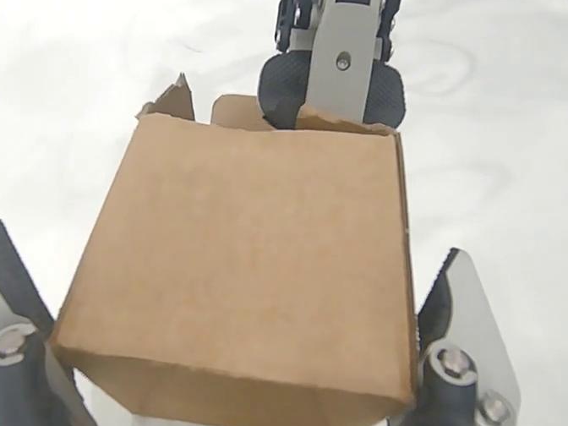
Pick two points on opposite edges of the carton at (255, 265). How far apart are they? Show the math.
Physical size ~ 7.9 cm
Edge pixels: (89, 239), (412, 290)
Size in pixels = sqrt((412 - 89)**2 + (290 - 239)**2) = 327 px
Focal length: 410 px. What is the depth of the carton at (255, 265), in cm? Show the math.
Depth = focal length * physical size / size in pixels = 410 * 7.9 / 327 = 9.9 cm
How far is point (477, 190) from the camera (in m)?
0.211
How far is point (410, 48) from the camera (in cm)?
28.6
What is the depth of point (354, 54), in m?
0.143
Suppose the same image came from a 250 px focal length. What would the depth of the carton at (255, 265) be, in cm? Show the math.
Depth = focal length * physical size / size in pixels = 250 * 7.9 / 327 = 6.0 cm
